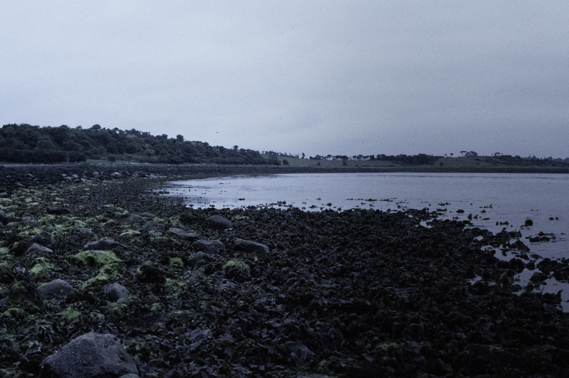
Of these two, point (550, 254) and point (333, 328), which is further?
point (550, 254)

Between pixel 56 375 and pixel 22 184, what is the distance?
91.3 feet

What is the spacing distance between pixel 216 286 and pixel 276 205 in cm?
1533

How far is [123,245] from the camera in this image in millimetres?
9744

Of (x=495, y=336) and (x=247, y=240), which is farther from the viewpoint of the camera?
(x=247, y=240)

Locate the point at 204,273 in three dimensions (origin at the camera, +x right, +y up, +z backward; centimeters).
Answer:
(-160, -169, -816)

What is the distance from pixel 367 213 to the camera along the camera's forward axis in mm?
18191

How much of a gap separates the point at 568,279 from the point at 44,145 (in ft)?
290

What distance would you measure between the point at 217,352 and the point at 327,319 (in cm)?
168

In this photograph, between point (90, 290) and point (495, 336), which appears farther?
point (90, 290)

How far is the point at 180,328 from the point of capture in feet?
18.8

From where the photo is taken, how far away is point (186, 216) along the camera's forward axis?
15205 millimetres

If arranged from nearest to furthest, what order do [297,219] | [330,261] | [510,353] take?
[510,353] → [330,261] → [297,219]

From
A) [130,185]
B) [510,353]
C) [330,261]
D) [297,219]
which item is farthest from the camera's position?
[130,185]

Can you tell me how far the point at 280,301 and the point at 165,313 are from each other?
1.84 metres

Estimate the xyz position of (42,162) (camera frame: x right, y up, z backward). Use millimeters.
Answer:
(-38359, 4096, -64966)

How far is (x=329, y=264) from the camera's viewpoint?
922cm

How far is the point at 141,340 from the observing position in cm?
523

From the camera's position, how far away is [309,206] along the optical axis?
75.8 feet

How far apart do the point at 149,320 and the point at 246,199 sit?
20.8 m

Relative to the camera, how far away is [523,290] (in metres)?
7.80

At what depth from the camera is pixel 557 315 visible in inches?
247

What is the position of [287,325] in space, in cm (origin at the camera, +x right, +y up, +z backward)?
(3, -188, -562)
